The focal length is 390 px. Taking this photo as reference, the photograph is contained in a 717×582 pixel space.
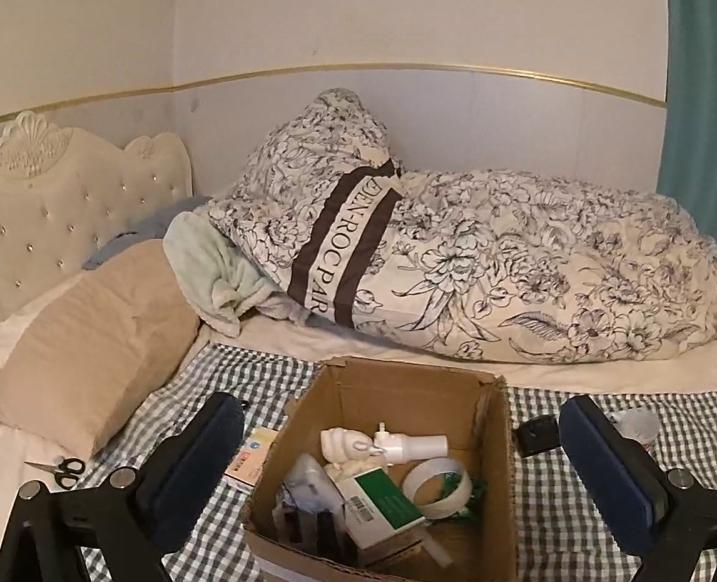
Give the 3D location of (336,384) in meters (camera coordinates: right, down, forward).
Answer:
(-0.030, 0.122, 0.496)

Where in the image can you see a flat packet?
(256, 459)

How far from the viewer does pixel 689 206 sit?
41.50 inches

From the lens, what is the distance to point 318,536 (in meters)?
0.330

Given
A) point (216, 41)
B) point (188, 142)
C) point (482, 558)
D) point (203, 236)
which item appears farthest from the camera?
point (188, 142)

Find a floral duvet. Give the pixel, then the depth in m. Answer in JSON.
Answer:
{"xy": [509, 259], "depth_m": 0.685}

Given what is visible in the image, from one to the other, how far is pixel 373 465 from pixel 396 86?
1231mm

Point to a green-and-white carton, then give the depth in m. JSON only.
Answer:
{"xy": [384, 509], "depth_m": 0.348}

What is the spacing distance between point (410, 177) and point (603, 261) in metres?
0.574

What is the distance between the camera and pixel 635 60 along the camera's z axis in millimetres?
887

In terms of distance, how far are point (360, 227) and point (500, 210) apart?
1.037 ft

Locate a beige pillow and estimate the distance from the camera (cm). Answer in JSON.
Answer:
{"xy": [96, 353], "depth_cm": 54.3}

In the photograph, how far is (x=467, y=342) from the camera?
659 mm

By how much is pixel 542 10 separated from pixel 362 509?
1.443 m

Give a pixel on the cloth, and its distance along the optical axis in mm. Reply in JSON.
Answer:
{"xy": [572, 547], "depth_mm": 336}

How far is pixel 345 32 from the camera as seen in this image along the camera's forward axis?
3.930 feet

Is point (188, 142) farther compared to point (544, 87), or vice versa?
point (188, 142)

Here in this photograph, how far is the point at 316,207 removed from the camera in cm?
74.0

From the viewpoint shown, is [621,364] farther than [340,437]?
Yes

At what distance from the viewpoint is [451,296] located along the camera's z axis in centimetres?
66.1

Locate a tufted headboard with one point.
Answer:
(40, 209)

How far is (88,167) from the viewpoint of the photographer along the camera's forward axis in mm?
1091

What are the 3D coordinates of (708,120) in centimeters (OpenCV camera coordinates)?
(127.6, -64.6, 87.4)
